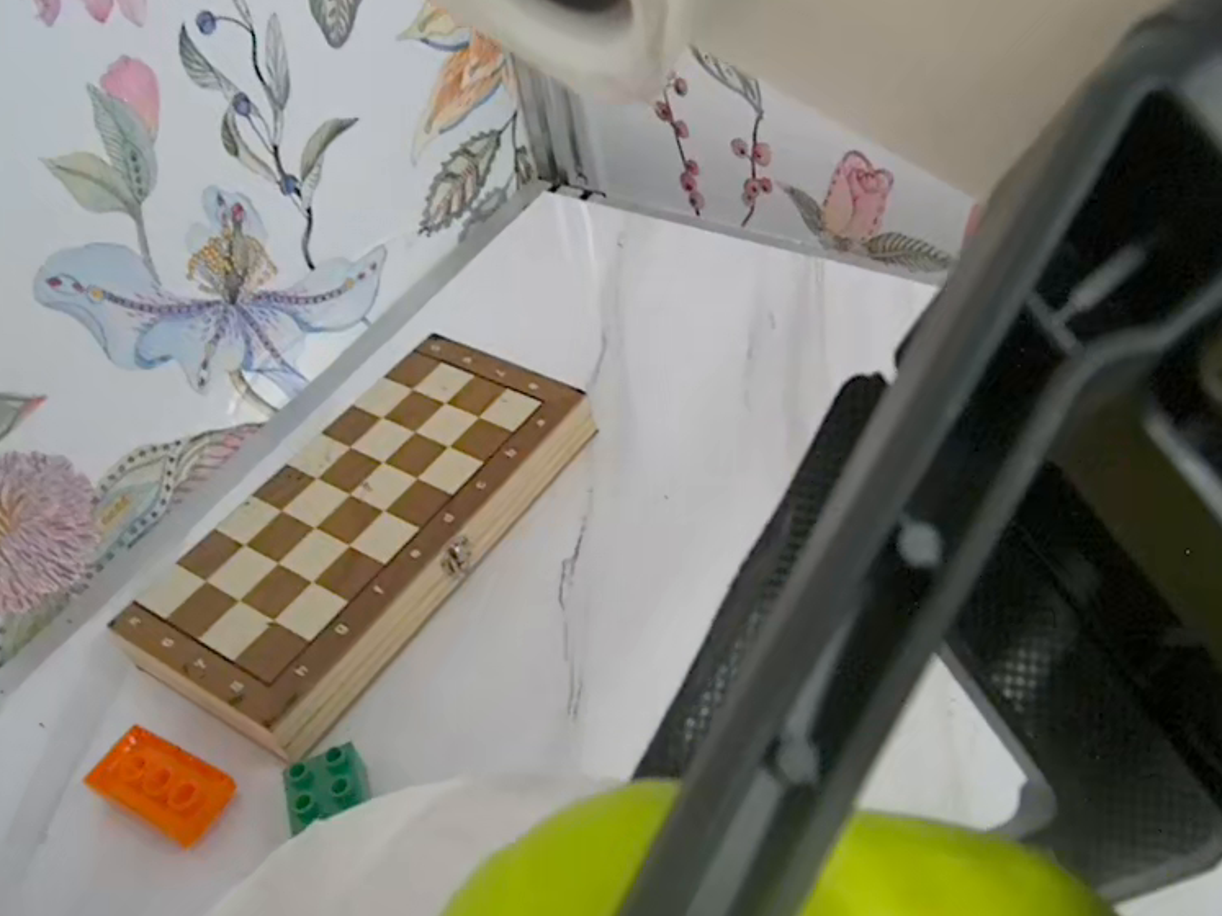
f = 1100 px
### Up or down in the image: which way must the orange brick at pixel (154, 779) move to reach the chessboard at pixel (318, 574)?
Up.

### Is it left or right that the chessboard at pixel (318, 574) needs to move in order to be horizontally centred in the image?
Right.

